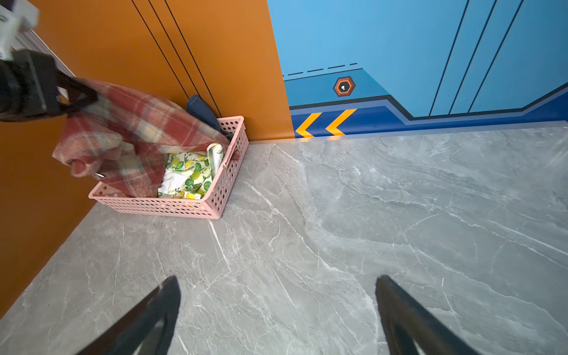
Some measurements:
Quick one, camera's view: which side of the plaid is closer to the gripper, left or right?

Right.

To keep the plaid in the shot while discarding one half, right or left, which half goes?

Right.

